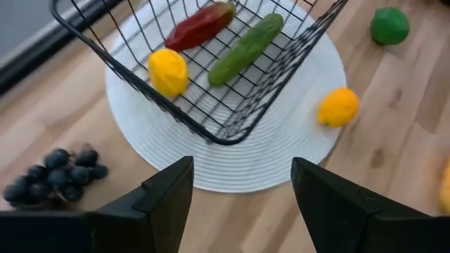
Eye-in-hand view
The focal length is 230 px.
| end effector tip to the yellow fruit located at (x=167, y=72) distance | 221 millimeters |
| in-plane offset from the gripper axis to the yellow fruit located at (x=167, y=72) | 87 millimeters to the left and 23 millimeters up |
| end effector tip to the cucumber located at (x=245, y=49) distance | 255 millimeters |
